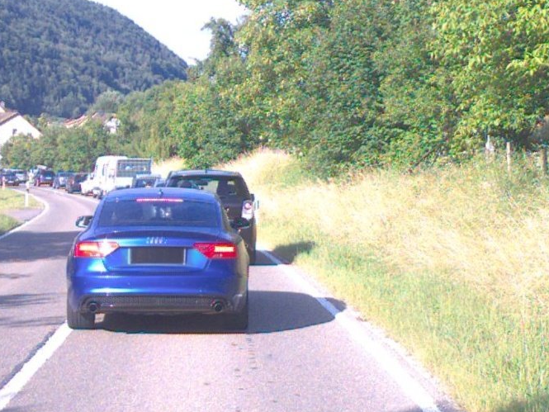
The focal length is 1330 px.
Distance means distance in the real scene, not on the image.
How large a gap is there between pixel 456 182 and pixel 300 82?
2110cm

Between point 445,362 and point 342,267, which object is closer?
point 445,362

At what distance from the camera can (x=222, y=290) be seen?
12620 mm

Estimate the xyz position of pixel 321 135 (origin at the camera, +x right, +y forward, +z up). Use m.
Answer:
(1.65, 46.56, 2.34)

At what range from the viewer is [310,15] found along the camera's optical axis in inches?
2057

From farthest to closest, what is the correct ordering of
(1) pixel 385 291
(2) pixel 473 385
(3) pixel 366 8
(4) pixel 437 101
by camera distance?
(3) pixel 366 8
(4) pixel 437 101
(1) pixel 385 291
(2) pixel 473 385

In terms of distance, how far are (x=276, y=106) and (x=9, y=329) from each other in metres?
39.2

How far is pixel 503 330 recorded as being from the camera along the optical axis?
12.5m

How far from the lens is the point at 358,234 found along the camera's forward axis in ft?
91.7

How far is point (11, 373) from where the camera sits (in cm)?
1050

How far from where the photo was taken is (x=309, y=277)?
68.9ft

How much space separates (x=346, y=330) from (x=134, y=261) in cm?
239

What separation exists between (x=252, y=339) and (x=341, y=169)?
1342 inches

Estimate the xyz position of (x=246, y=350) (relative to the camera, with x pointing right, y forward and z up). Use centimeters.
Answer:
(-25, 1213, -124)

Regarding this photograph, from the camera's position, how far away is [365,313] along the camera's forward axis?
1555 centimetres

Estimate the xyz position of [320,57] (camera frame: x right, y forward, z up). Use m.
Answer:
(1.64, 46.90, 5.01)

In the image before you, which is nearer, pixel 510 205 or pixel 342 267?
pixel 342 267

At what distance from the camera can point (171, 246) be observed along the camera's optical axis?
1257 cm

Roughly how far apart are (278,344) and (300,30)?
4230 centimetres

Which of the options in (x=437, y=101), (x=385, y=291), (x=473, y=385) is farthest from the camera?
(x=437, y=101)

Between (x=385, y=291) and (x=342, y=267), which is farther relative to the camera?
(x=342, y=267)

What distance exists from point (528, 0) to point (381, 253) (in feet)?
16.3

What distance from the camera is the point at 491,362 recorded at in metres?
10.4
